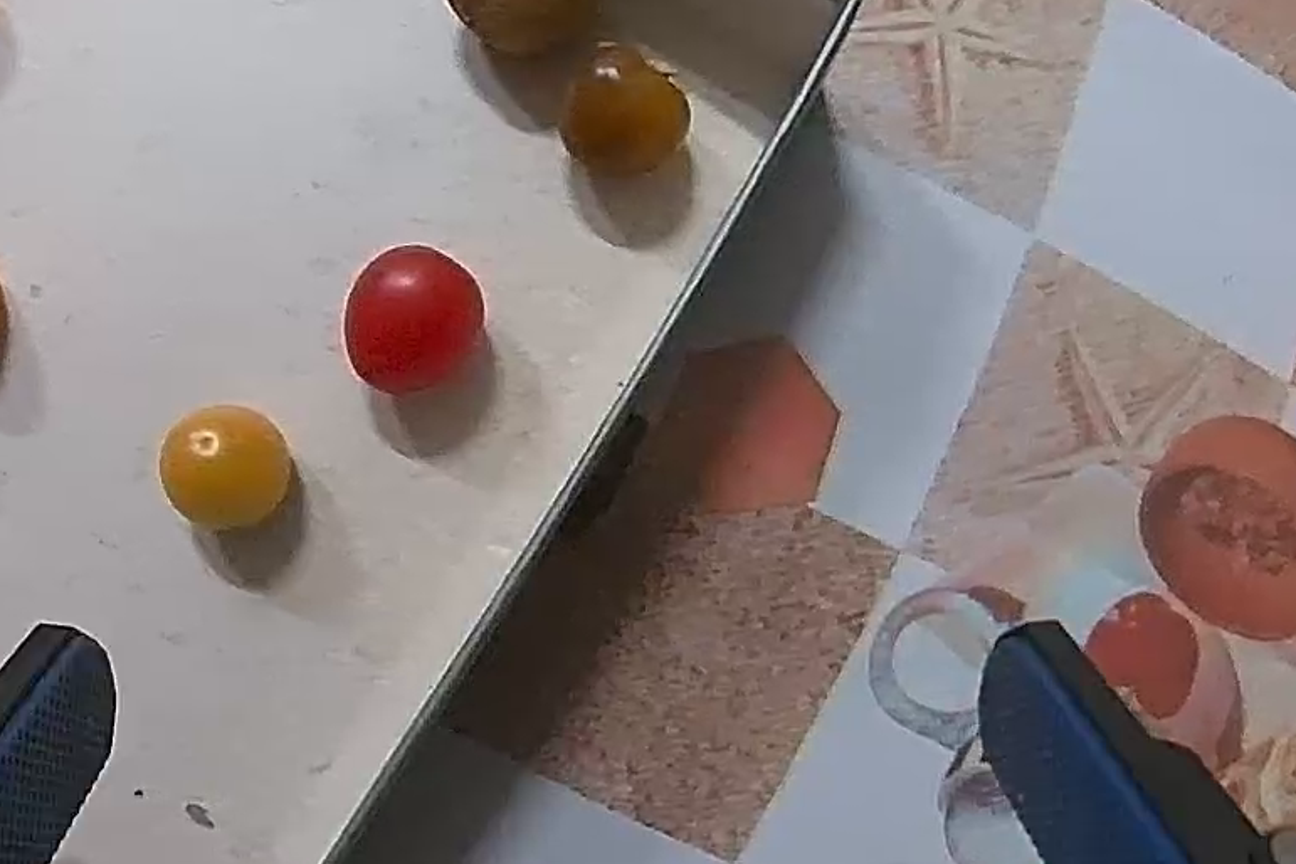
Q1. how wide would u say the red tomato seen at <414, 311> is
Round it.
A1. Just about 2 cm.

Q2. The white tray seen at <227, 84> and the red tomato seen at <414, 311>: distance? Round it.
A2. 7 cm or so.

